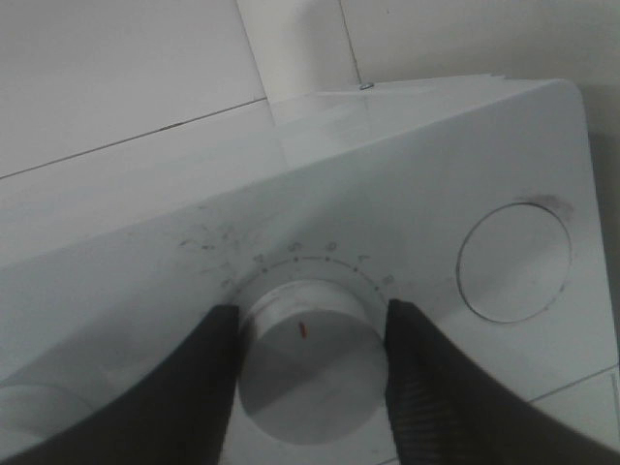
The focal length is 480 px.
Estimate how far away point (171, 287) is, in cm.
11.9
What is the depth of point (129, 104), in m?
0.807
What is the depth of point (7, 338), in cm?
11.5
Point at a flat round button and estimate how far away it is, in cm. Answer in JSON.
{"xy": [512, 263], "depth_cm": 13.5}
